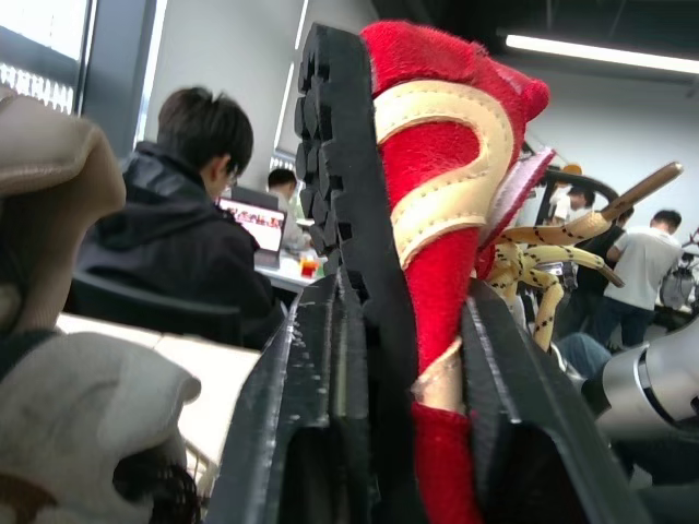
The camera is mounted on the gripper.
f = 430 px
[request] So how far away from us is the surface at (80,379) in this picture? Measure in mm.
[reply] 140 millimeters
[request] What depth would a depth sensor at the camera report for the surface at (639,358)? Measure in mm.
[reply] 303 millimeters
[request] Is the distance from the camera to the surface at (397,181) greater than the distance to the surface at (45,403)?
[reply] No
[request] From where this photo was taken, how far away is the surface at (181,129)? Measure in mm.
[reply] 950 millimeters
[request] 28 millimeters: is the surface at (447,418) farther than that from the camera?
[reply] Yes
[request] The surface at (33,463) — depth? Measure in mm.
[reply] 125 millimeters
